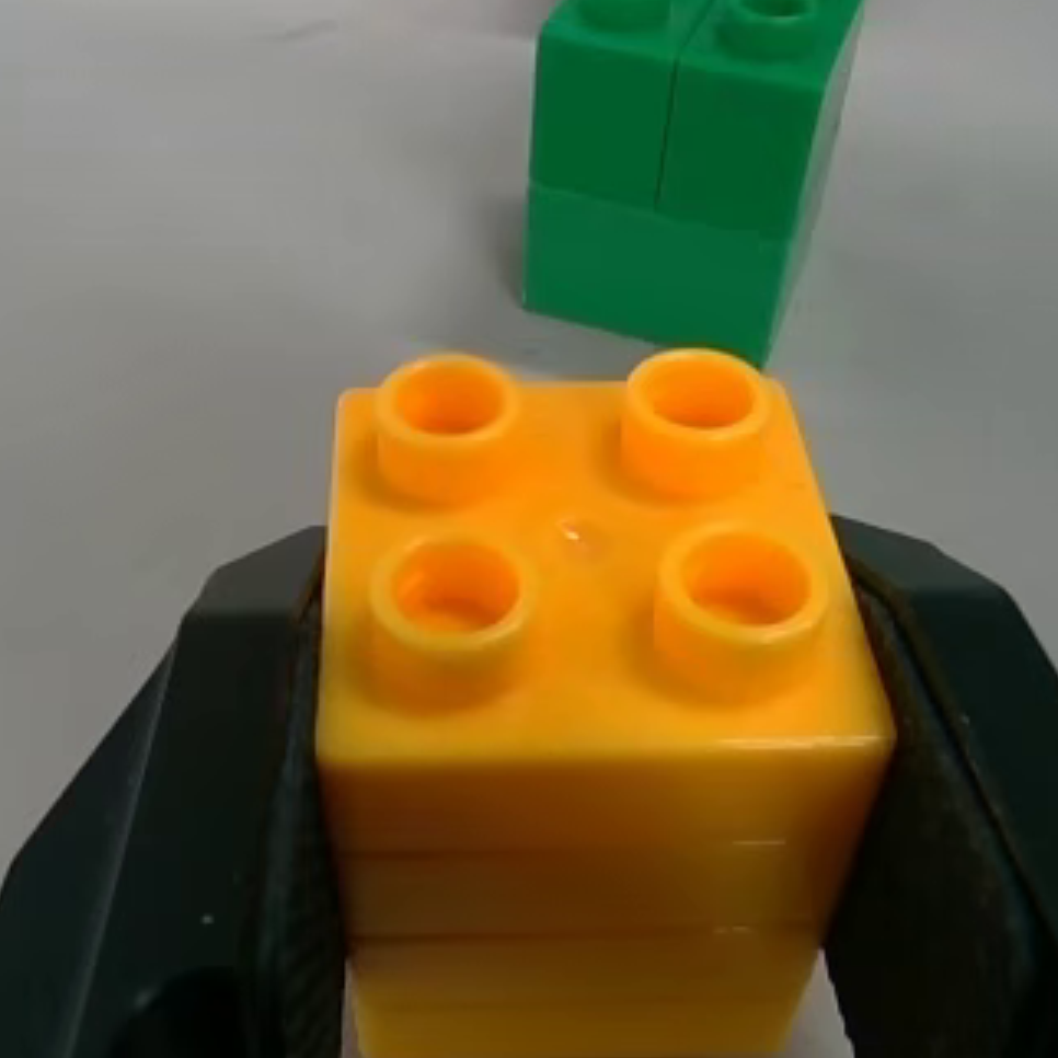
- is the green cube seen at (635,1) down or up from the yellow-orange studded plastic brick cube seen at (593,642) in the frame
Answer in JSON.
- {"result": "up"}
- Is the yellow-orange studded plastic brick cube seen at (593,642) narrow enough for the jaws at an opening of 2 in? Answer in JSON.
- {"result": true}
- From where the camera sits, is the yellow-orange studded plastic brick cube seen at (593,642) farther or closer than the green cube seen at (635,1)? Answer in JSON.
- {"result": "closer"}
